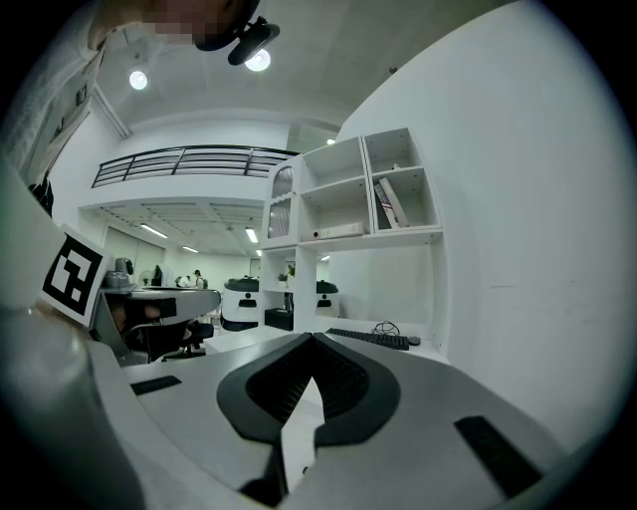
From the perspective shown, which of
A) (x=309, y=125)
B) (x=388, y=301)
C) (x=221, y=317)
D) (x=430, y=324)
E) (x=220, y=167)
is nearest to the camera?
(x=430, y=324)

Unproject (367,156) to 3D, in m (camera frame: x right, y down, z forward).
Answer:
(0.265, -0.544, 0.691)

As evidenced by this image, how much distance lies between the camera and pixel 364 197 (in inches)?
33.29

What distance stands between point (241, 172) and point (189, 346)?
273.6 cm

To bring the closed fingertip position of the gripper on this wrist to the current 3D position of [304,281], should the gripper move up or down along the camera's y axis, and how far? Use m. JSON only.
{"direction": "down", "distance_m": 0.071}

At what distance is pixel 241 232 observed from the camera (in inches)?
144.72

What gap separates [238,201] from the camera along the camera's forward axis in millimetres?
2246

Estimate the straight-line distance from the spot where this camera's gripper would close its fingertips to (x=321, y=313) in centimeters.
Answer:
150.0

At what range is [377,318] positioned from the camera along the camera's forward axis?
1154 mm

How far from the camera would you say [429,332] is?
624mm

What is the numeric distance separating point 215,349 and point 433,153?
158.1 centimetres

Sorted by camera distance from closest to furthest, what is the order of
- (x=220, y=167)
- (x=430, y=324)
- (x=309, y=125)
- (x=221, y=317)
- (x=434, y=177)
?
1. (x=430, y=324)
2. (x=434, y=177)
3. (x=221, y=317)
4. (x=220, y=167)
5. (x=309, y=125)

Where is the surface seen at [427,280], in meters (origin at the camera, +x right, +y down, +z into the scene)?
(0.657, 0.127, 0.786)

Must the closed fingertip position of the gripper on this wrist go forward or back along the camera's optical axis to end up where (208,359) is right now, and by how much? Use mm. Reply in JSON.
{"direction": "back", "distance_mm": 44}

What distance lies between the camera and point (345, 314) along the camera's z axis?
1613mm

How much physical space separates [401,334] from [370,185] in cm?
77.4

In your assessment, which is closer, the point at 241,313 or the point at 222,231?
the point at 241,313

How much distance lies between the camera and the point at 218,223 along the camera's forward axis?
314.7 centimetres

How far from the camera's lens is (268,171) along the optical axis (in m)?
2.518

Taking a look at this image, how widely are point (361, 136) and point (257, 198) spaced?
194.9 centimetres

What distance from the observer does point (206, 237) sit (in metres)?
3.963

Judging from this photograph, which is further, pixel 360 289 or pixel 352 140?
pixel 360 289

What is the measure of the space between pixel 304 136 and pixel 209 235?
151.90 inches

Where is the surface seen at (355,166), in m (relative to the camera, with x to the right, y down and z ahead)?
(0.270, -0.657, 0.960)

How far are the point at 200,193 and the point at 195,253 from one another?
341.0cm

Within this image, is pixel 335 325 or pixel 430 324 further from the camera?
pixel 335 325

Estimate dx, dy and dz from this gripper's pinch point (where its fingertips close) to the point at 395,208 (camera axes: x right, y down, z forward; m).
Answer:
(0.352, -0.277, 0.502)
